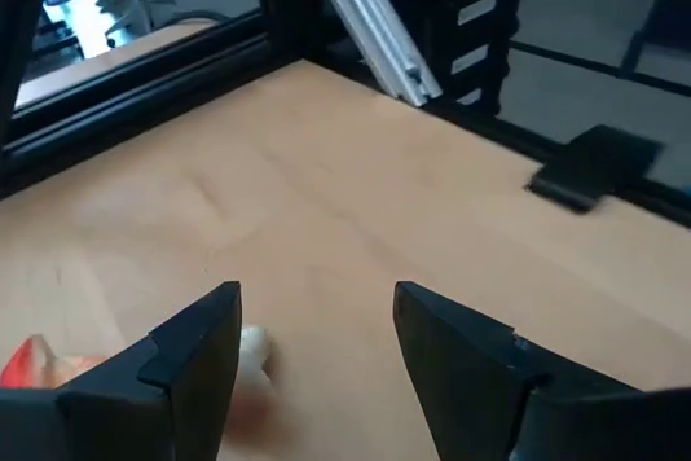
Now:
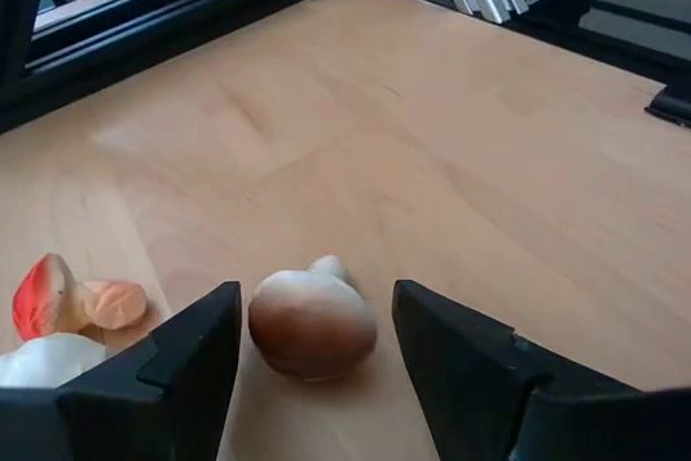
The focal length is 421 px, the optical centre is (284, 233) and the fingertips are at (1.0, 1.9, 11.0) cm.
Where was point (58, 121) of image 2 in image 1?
[30, 198]
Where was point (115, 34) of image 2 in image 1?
[85, 118]
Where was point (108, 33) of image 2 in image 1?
[79, 116]
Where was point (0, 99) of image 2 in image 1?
out of view
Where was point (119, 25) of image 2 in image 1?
[90, 108]
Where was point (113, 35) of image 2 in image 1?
[83, 119]
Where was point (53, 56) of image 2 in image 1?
[29, 138]
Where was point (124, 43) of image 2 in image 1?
[92, 126]
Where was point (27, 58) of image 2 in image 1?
[5, 140]
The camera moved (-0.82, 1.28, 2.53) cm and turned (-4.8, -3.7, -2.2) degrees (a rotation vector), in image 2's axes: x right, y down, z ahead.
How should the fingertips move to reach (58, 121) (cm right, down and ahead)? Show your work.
In image 1: (30, 198)
Lens distortion: small
Corrected for the turn = (30, 198) rotated by (4.8, 3.7, 2.2) degrees = (65, 155)
Parallax in y = 155 - 121 = 34 px
Pixels from centre = 155 - 233 = -78 px
Depth = (focal length * move down - pixels from centre * move ahead) / parallax = (421 * 1.28 - (-78) * 2.53) / 34 = (538.88 - (-197.34)) / 34 = 736.22 / 34 = 21.7 cm
Right of the camera = (x - centre x) * depth / focal length = (58 - 284) * 21.7 / 421 = -11.6 cm
Down from the camera = (y - centre y) * depth / focal length = (121 - 233) * 21.7 / 421 = -5.8 cm
Offset = (right, down, depth) - fingertips = (-11.6, -5.8, 21.7) - (1.0, 1.9, 11.0) = (-12.6, -7.7, 10.7) cm
Between the fingers? no
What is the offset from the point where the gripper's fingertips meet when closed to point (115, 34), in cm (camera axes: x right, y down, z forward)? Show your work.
In image 1: (85, 118)
Lens distortion: small
Corrected for the turn = (85, 118) rotated by (4.8, 3.7, 2.2) degrees = (118, 76)
Parallax in y = 76 - 34 = 42 px
Pixels from centre = 76 - 233 = -157 px
Depth = (focal length * move down - pixels from centre * move ahead) / parallax = (421 * 1.28 - (-157) * 2.53) / 42 = (538.88 - (-397.21)) / 42 = 936.09 / 42 = 22.3 cm
Right of the camera ≈ -9.0 cm
Down from the camera ≈ -10.7 cm
Offset = (right, down, depth) - fingertips = (-9.0, -10.7, 22.3) - (1.0, 1.9, 11.0) = (-10.0, -12.6, 11.3) cm
Between the fingers? no
